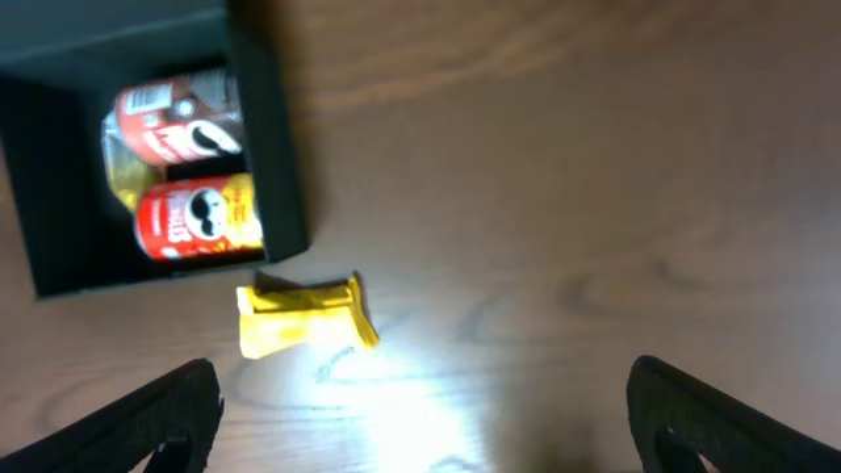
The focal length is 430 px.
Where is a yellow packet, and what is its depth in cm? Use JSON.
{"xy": [291, 317], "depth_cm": 36.0}
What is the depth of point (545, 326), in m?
0.373
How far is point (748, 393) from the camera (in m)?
0.362
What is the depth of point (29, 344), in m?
0.425
